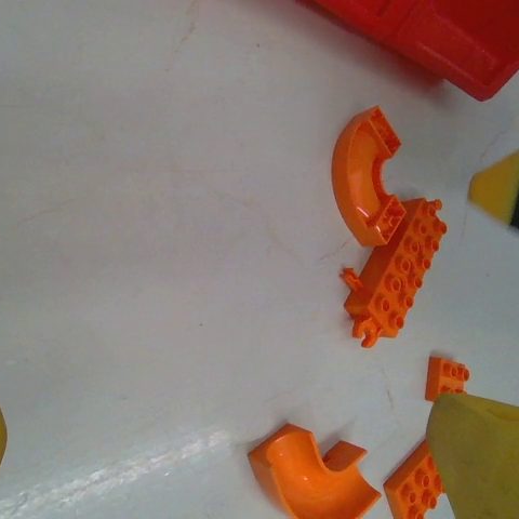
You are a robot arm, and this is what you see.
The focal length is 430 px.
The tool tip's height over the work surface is 4.1 inches.
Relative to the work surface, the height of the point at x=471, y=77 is 1.3 inches.
